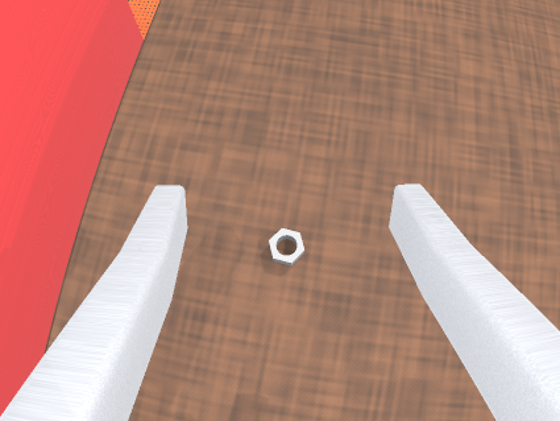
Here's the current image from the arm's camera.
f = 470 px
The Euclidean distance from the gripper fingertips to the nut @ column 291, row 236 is 7.2 centimetres.
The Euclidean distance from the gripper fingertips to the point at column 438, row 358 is 10.7 centimetres.
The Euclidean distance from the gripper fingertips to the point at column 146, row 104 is 12.8 centimetres.
